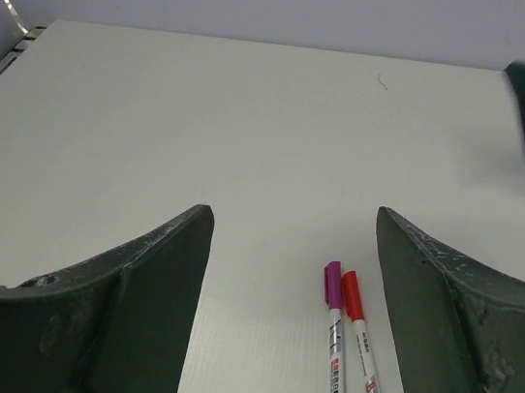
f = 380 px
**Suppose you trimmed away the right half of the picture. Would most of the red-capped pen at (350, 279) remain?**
no

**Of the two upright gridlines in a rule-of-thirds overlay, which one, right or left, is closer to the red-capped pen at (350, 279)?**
right

